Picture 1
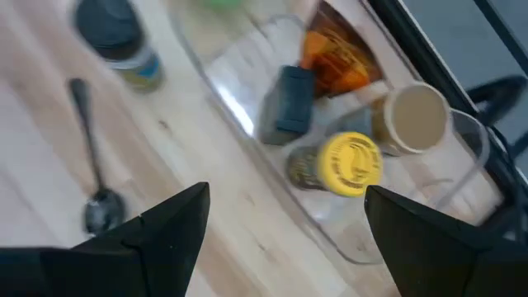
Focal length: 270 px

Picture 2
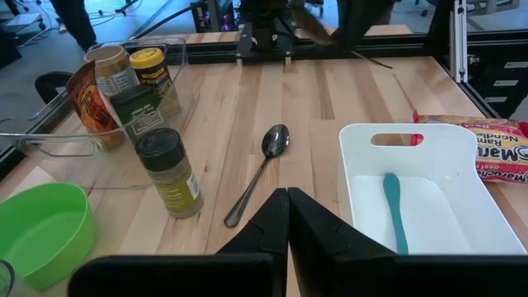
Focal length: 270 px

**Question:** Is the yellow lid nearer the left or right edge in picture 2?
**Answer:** left

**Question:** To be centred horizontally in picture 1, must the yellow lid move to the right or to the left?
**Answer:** left

